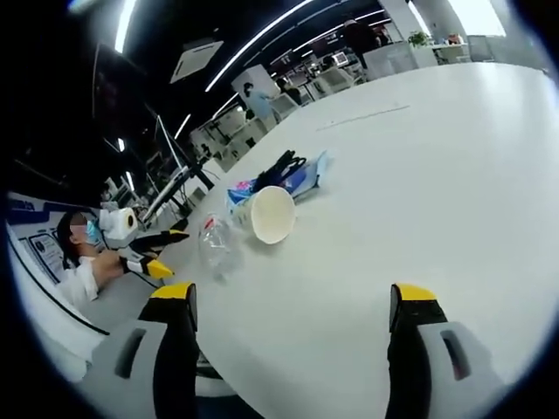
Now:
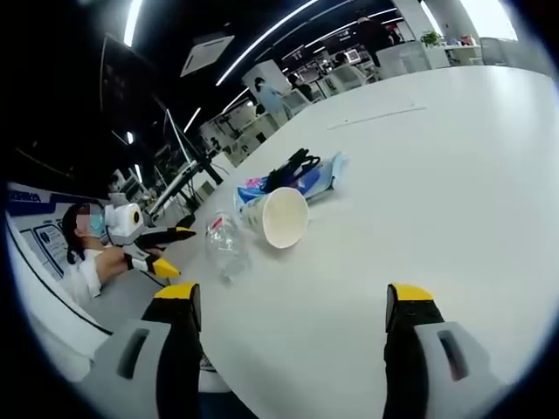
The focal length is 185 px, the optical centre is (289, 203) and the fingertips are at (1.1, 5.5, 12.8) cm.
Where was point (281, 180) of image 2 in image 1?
[269, 180]
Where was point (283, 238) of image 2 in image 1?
[272, 234]
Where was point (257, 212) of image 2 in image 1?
[246, 210]
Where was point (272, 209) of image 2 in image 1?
[260, 206]
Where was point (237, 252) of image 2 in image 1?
[229, 250]
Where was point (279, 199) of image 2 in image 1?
[267, 197]
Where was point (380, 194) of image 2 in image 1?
[364, 189]
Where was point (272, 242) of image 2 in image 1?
[261, 237]
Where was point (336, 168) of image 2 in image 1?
[321, 167]
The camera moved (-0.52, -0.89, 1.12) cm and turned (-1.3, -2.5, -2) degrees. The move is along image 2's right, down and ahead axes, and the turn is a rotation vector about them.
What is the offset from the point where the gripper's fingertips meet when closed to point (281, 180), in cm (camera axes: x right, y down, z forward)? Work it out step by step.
Match in image 1: (269, 180)
Lens distortion: small
Without the rotation = (269, 180) rotated by (1.3, 2.5, 2) degrees = (278, 175)
Parallax in y = 175 - 180 = -5 px, too small to triangulate
Depth by eye ≈ 31.3 cm
Right of the camera = (x - centre x) · depth / focal length = (281 - 289) · 31.3 / 185 = -1.4 cm
Down from the camera = (y - centre y) · depth / focal length = (180 - 203) · 31.3 / 185 = -3.9 cm
Offset = (right, down, depth) - fingertips = (-1.4, -3.9, 31.3) - (1.1, 5.5, 12.8) = (-2.5, -9.4, 18.5) cm
Between the fingers? no
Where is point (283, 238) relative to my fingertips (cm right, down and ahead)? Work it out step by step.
Match in image 1: (272, 234)
Lens distortion: small
Without the rotation = (272, 234) rotated by (1.3, 2.5, 2) degrees = (279, 229)
Parallax in y = 229 - 238 = -9 px, too small to triangulate
Depth by eye ≈ 22.2 cm
Right of the camera = (x - centre x) · depth / focal length = (283 - 289) · 22.2 / 185 = -0.7 cm
Down from the camera = (y - centre y) · depth / focal length = (238 - 203) · 22.2 / 185 = 4.2 cm
Offset = (right, down, depth) - fingertips = (-0.7, 4.2, 22.2) - (1.1, 5.5, 12.8) = (-1.8, -1.3, 9.4) cm
Between the fingers? no
